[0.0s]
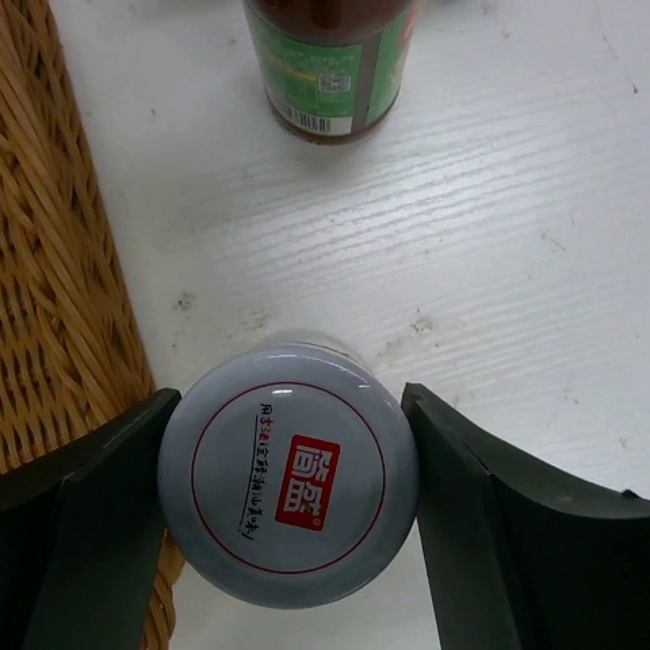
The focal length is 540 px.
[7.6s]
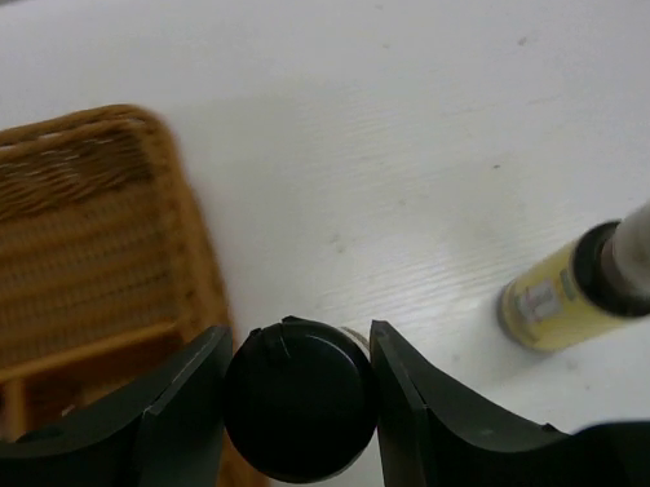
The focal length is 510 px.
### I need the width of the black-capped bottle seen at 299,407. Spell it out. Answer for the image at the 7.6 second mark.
Four centimetres.

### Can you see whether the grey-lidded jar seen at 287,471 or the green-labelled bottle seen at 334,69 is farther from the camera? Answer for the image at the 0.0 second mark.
The green-labelled bottle.

